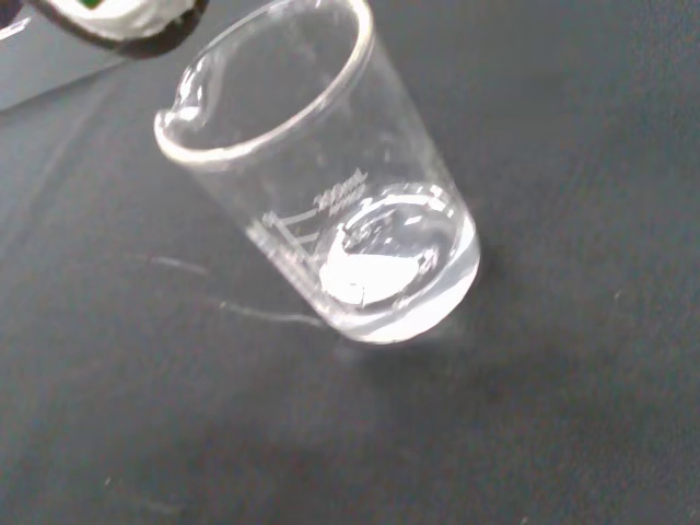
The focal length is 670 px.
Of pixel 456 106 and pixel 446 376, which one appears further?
pixel 456 106

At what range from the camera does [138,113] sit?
0.448 m

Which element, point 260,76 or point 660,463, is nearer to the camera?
point 660,463

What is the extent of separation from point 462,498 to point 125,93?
392mm

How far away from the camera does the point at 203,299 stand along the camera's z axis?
300mm

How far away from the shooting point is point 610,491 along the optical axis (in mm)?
176

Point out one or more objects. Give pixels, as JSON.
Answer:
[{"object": "close beaker", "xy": [329, 209]}]

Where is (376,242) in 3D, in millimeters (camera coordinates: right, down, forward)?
(7, -7, 205)

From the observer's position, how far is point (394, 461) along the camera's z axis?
20.9cm

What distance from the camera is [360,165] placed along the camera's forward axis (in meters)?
0.183

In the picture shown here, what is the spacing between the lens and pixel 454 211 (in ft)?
0.736

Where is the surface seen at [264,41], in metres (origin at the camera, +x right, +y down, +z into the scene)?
(-0.028, -0.069, 0.209)

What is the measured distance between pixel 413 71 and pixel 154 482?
0.726ft

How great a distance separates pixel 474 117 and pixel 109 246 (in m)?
0.204

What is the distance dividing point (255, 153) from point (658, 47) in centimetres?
18.7

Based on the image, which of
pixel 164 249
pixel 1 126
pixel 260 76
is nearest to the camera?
pixel 260 76

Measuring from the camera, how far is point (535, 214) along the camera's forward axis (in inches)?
9.59

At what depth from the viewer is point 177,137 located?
19.8 cm
